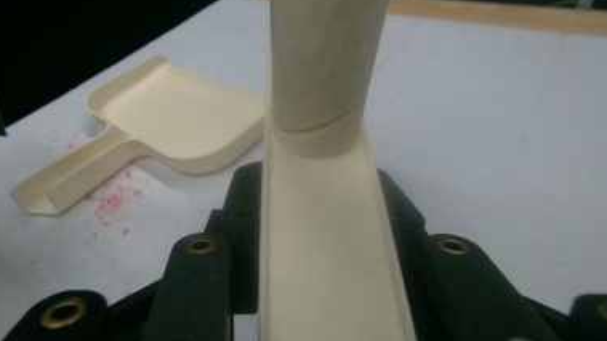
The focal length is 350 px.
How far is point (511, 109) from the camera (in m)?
0.240
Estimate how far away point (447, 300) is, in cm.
5.9
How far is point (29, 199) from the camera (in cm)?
23.9
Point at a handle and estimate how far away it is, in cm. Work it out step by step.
Position in the image: (55, 188)
Opposite edges: (24, 208), (131, 140)
Apparent span = sqrt((131 - 24)^2 + (208 - 140)^2) = 127 px
Real span: about 8.5 cm
Depth = focal length * real span / apparent span = 350 * 8.5 / 127 = 23.4 cm
